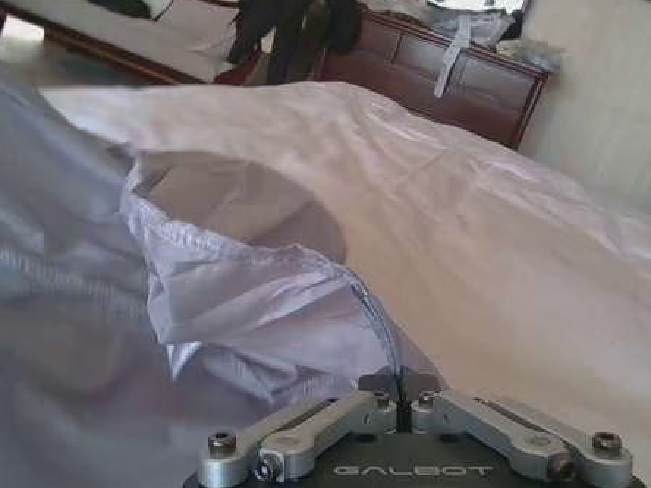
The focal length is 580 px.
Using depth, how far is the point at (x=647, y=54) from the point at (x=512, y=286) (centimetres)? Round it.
309 cm
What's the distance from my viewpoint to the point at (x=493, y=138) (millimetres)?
2919 mm
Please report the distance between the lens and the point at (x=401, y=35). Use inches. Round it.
117 in
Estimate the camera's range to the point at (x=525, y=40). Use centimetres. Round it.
288 cm
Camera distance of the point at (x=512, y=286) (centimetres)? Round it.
57 cm
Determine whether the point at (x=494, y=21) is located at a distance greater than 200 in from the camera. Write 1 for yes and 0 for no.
0
